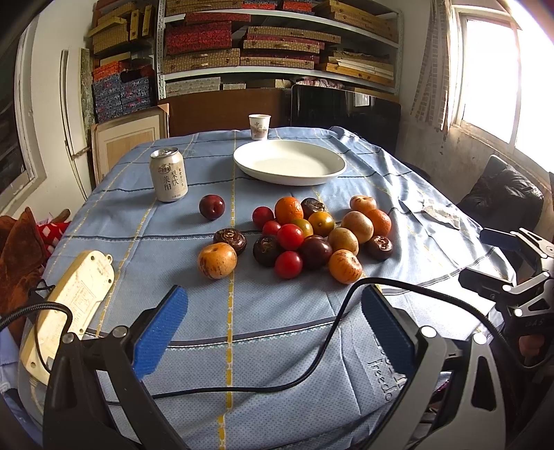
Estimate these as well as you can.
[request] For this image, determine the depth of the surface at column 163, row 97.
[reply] 1147 millimeters
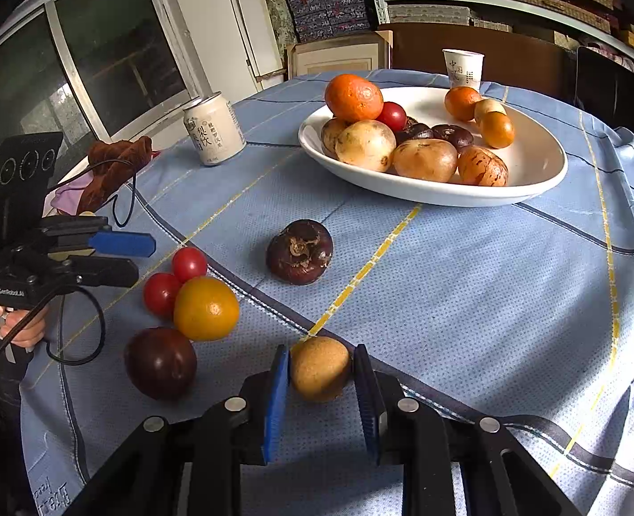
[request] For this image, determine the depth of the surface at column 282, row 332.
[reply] 146 millimeters
